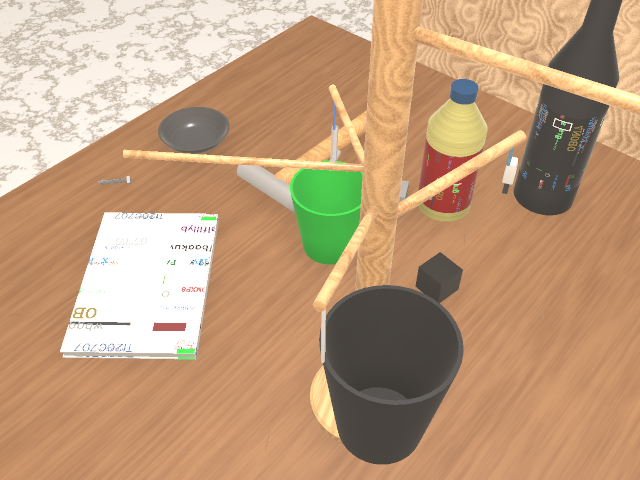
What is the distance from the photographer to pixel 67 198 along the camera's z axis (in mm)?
892

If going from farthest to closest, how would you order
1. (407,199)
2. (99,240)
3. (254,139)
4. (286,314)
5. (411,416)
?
(254,139) → (99,240) → (286,314) → (407,199) → (411,416)

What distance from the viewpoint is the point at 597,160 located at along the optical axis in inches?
37.27

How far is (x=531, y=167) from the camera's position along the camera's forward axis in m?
0.841

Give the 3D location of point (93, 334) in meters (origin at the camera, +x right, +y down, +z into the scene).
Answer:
(-0.240, 0.100, 0.734)

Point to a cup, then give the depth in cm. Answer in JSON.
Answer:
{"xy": [326, 199], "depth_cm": 83.0}

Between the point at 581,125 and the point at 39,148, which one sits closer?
the point at 581,125

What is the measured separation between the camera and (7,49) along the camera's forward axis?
287.5cm

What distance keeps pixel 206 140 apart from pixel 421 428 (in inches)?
24.17

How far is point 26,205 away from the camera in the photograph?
88.3 cm

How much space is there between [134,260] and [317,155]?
275 mm

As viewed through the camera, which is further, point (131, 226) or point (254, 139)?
point (254, 139)

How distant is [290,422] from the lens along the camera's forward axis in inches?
26.65

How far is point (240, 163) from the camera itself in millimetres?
466

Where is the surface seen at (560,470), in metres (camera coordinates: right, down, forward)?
(0.223, 0.214, 0.644)

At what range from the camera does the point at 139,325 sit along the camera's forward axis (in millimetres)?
742

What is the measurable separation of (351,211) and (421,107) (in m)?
0.349

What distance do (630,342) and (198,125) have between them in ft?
2.046
